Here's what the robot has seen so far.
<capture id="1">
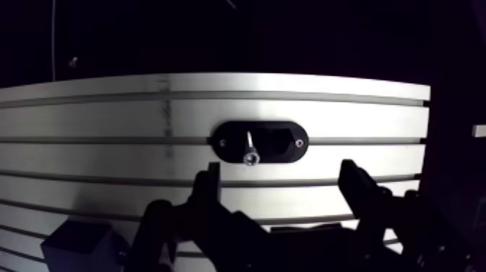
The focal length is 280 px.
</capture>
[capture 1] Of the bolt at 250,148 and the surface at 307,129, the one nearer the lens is the bolt at 250,148.
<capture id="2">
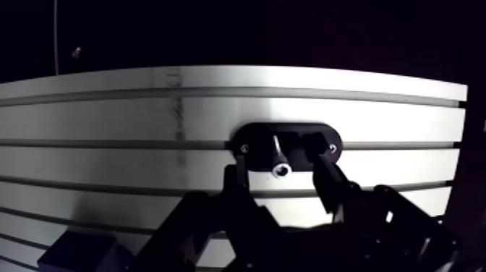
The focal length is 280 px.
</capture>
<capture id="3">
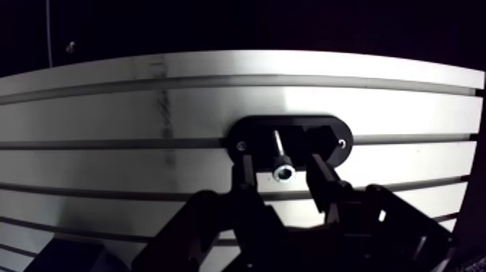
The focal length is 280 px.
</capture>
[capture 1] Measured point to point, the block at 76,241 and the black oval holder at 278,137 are 10in apart.
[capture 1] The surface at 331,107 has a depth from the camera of 12in.
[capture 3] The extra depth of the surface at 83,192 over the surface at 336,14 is 2in.
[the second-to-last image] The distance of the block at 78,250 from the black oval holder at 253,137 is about 9in.
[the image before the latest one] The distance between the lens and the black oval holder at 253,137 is 10in.
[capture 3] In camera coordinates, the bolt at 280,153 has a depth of 7in.
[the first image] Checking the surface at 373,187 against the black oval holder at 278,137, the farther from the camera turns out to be the black oval holder at 278,137.
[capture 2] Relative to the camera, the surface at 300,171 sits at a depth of 10in.
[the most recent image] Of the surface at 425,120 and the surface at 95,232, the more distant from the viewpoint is the surface at 95,232.
